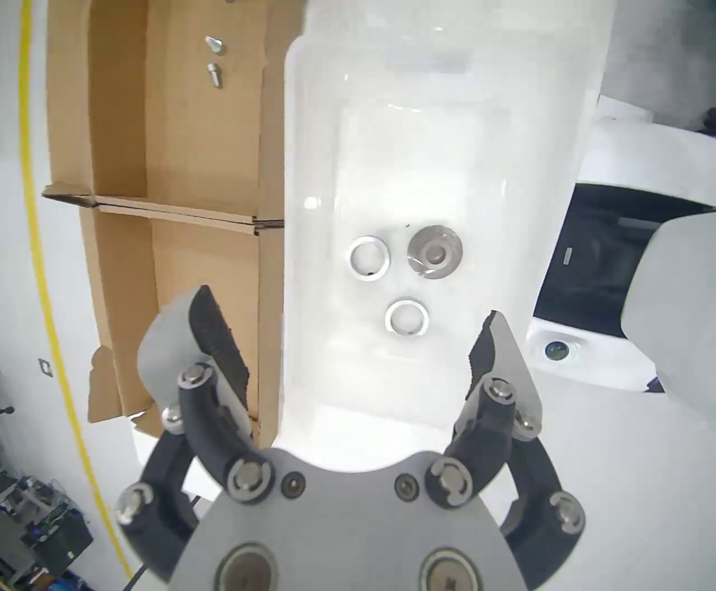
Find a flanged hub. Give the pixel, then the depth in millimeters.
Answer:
(435,253), 265 millimeters

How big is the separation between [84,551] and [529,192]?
4747 mm

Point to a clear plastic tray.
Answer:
(425,140)

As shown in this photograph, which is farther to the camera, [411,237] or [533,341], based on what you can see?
[533,341]

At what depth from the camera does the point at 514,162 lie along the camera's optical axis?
0.246m

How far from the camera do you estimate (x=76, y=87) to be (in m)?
0.256

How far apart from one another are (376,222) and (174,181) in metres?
0.266

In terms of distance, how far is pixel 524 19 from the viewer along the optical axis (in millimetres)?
212

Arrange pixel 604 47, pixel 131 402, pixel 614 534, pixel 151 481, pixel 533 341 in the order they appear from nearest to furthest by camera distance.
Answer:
pixel 151 481, pixel 604 47, pixel 131 402, pixel 533 341, pixel 614 534

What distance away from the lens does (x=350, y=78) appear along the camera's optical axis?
258 mm

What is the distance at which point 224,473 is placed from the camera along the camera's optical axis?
6.1 centimetres

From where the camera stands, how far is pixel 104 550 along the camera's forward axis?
7.808 feet

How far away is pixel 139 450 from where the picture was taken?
51.7 centimetres

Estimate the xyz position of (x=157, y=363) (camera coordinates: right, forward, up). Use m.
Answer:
(-0.057, 0.078, -0.019)

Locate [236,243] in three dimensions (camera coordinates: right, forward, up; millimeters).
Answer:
(-141, 333, 70)

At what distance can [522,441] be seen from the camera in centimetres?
7.6

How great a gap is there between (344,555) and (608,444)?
1.480 meters

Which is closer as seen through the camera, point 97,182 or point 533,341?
point 97,182

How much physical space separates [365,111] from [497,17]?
14.1 centimetres
